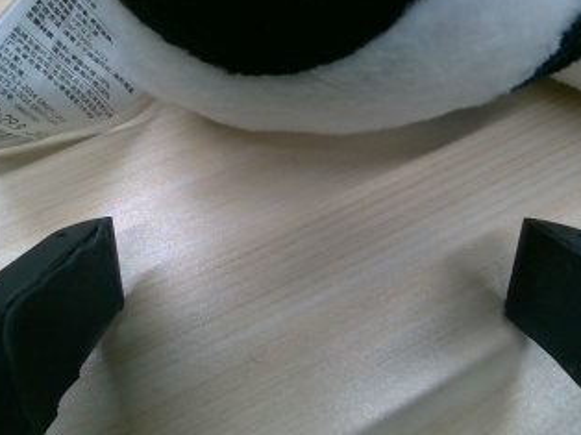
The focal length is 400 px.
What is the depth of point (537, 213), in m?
0.11
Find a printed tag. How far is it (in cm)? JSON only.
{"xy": [39, 86], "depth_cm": 9.3}
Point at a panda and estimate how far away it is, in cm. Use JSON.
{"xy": [341, 62], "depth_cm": 6.0}
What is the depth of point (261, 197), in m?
0.11
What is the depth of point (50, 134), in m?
0.11
